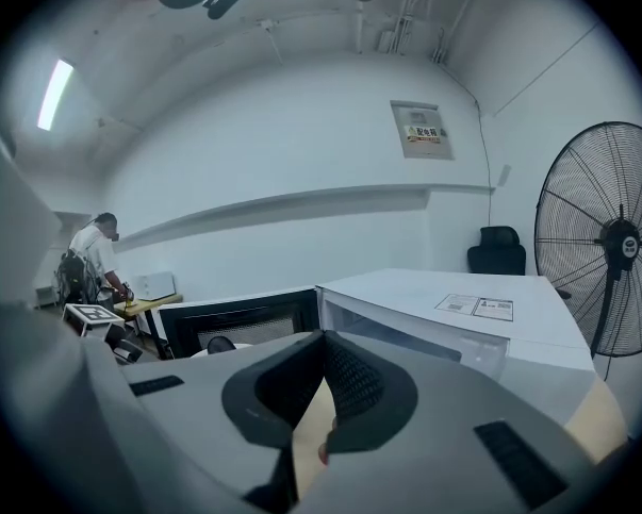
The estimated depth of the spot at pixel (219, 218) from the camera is 125.0 centimeters.
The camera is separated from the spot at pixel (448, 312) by 15.3 centimeters.
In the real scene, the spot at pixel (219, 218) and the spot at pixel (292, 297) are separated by 129.0 centimeters, point to point.
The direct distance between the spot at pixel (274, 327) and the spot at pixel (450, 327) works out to 33.4 centimeters.
